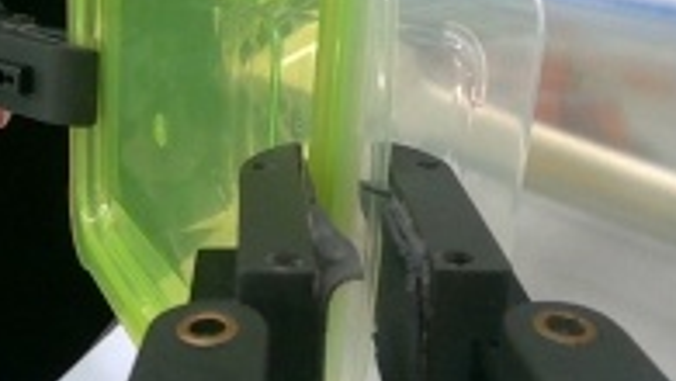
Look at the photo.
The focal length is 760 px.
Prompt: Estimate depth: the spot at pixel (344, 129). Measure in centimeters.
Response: 9.8 cm

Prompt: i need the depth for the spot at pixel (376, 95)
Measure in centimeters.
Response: 9.7 cm

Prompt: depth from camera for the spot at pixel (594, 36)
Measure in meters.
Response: 0.196 m

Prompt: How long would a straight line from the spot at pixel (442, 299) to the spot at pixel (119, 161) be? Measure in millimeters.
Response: 170 mm

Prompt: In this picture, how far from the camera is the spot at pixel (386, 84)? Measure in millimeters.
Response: 98 mm

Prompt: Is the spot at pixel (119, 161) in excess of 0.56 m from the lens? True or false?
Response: False

